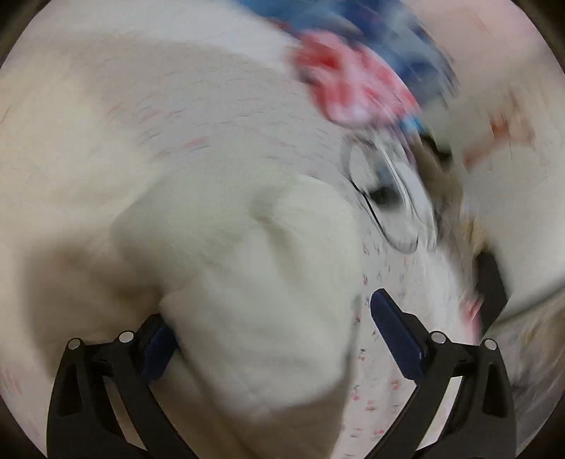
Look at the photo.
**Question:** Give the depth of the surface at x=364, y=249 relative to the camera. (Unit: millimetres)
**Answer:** ~289 millimetres

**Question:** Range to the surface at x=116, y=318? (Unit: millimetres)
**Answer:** ~98 millimetres

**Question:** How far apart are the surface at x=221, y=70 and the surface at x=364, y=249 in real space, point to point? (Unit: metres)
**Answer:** ~0.361 metres

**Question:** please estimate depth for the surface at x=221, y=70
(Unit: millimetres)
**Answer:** ~277 millimetres

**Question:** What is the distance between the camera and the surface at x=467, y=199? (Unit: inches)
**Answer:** ~31.9 inches

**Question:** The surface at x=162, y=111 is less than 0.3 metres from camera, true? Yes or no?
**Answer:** yes

